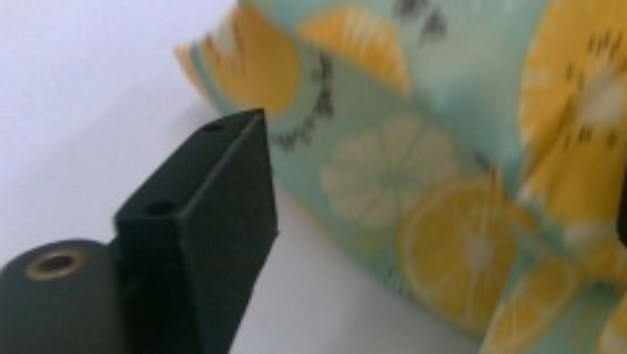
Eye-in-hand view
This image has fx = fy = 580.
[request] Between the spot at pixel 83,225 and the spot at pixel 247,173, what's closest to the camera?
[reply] The spot at pixel 247,173
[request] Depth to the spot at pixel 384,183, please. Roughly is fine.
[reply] 6 inches
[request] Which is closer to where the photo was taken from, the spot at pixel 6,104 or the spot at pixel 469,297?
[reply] The spot at pixel 469,297
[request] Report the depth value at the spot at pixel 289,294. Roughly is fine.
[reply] 8 inches
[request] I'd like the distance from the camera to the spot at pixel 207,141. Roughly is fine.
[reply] 4 inches
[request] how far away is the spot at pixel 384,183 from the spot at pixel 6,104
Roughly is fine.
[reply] 6 inches
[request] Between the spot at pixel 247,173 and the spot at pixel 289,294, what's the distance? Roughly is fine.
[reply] 4 inches
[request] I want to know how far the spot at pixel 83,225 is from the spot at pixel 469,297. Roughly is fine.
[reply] 5 inches
